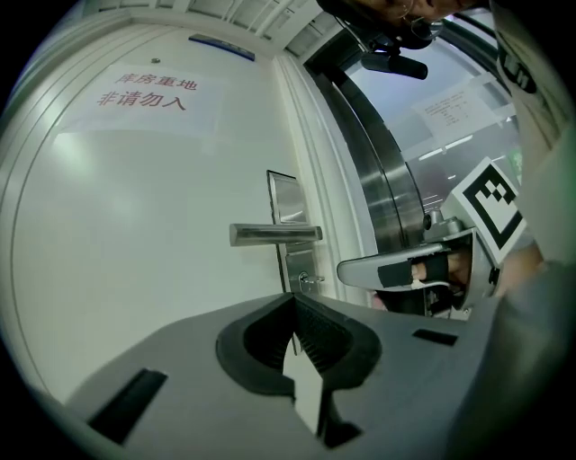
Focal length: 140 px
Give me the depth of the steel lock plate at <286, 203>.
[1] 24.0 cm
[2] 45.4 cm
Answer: 1
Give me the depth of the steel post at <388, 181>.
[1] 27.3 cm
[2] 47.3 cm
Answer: 2
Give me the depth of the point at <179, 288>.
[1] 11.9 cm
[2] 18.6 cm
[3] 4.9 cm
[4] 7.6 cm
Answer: 1
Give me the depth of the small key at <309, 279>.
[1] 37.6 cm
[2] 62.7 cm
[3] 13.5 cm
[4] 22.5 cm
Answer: 4
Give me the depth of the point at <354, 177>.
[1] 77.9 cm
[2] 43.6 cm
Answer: 2
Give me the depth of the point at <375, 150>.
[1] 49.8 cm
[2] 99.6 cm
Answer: 1
